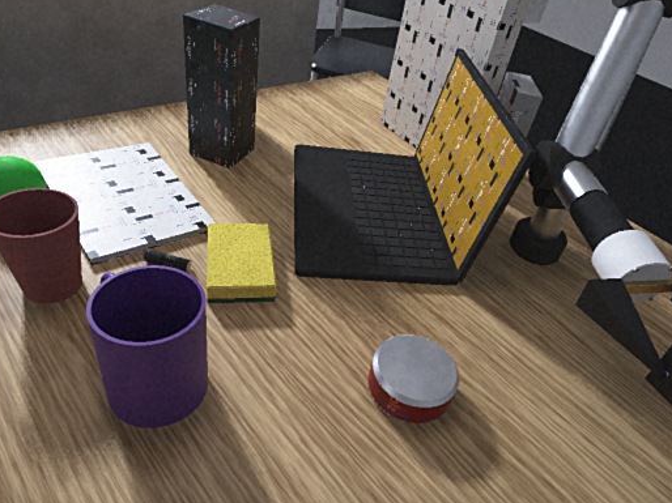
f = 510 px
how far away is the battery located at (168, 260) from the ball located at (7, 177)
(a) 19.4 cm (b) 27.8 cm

(a)

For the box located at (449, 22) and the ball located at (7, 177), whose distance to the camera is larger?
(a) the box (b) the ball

(a)

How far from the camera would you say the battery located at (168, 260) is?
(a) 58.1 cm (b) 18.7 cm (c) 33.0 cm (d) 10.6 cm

(a)

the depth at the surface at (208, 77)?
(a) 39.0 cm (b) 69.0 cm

(b)

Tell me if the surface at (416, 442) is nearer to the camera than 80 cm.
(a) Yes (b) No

(a)

